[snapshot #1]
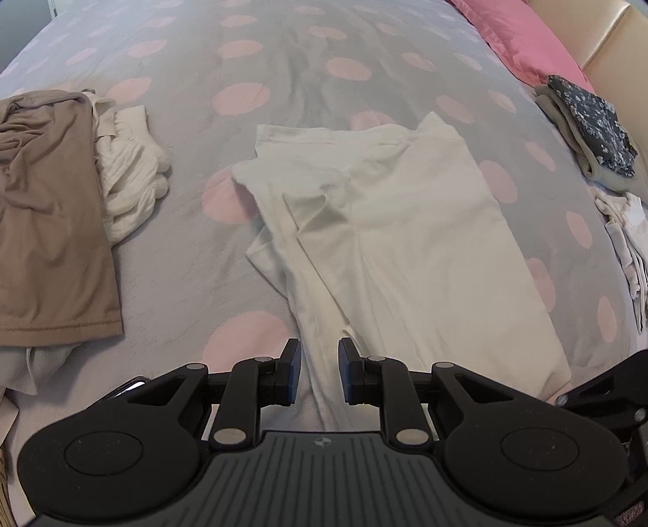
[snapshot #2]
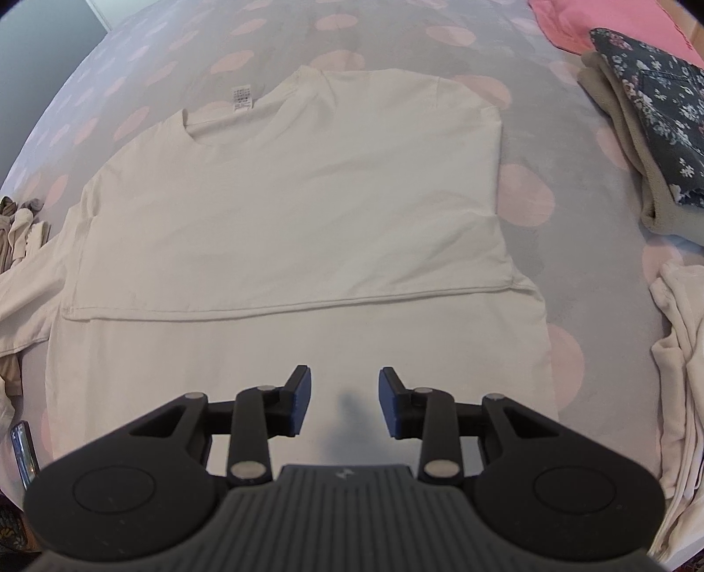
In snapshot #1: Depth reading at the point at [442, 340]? About 23.3cm
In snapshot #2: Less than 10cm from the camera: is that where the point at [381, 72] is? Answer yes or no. No
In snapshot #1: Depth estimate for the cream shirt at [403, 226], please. About 27.1cm
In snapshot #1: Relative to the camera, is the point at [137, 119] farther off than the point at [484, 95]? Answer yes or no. No
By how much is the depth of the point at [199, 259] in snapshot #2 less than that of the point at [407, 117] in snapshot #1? 11.0cm
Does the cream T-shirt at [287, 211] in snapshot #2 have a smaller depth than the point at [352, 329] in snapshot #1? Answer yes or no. No
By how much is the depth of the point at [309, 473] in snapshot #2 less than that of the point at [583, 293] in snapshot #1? 26.9cm
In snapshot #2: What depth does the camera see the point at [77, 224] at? About 33.2cm
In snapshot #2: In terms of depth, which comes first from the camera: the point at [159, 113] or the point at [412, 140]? The point at [412, 140]
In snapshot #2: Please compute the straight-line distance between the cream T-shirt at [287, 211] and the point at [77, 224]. About 31.9cm
